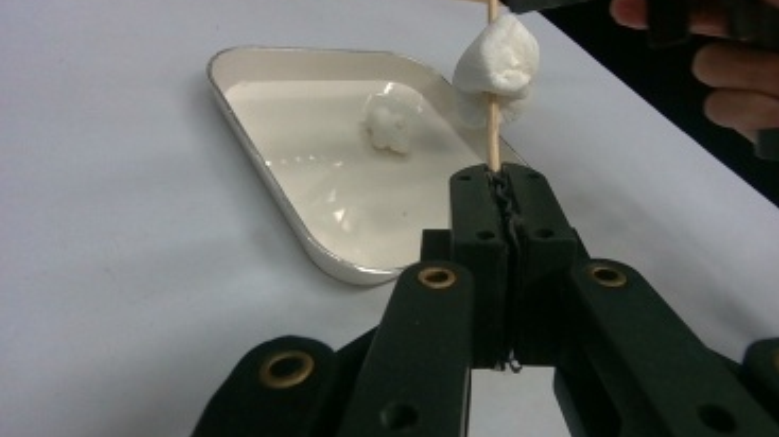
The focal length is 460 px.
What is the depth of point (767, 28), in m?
0.180
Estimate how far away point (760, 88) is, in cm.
19.1
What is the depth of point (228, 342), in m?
0.150
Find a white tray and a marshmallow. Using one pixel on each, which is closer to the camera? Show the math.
White tray: pixel (361, 194), depth ≈ 22.4 cm
Marshmallow: pixel (495, 71), depth ≈ 13.4 cm
Compare the depths: 13.4 < 22.4
Closer: marshmallow
